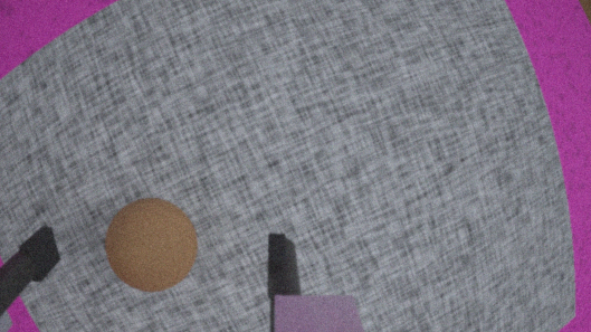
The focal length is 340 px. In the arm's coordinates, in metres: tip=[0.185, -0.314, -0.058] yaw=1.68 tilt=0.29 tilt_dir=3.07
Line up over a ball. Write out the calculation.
Ball: pixel (151, 245)
Going straight down, the gripper lands at: (161, 239)
Gap right in the picture ~ -0.003 m
Gap up in the picture ~ -0.002 m
Picture right, in the arm's axes = (cos(yaw), sin(yaw)) = (cos(1.68), sin(1.68)) = (-0.109, 0.994)
Picture up, in the arm's axes = (-sin(yaw), cos(yaw)) = (-0.994, -0.109)
Move = gap right * picture right + gap up * picture up = -0.003 * (-0.109, 0.994) + (-0.002) * (-0.994, -0.109) = (0.002, -0.003) m
New position = tip + move = (0.185, -0.314) + (0.002, -0.003) = (0.187, -0.317) m
Length of the move = sqrt(0.002**2 + (-0.003)**2) = 0.004 m
Lined up to begin with (within 0.02 m)? 0.004 < 0.02, so yes
